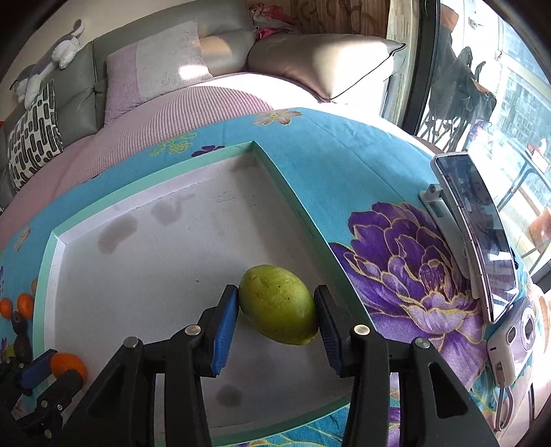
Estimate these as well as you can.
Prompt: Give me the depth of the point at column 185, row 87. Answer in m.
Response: Around 0.518 meters

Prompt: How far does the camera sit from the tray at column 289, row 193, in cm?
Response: Around 16.6 centimeters

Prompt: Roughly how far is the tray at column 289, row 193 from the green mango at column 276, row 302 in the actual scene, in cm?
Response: Around 9.3 centimeters

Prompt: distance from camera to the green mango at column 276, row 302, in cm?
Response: Around 10.2 centimeters

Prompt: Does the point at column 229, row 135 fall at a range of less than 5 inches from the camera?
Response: Nope

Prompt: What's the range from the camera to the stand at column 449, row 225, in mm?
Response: Around 160 millimeters

